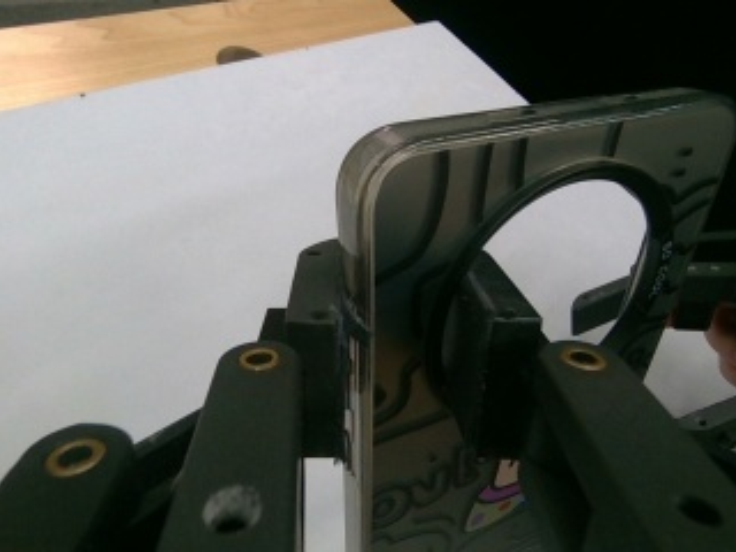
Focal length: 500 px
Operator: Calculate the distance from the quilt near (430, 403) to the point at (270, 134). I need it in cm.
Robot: no quilt in view
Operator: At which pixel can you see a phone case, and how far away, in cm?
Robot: (541, 148), 8.3 centimetres
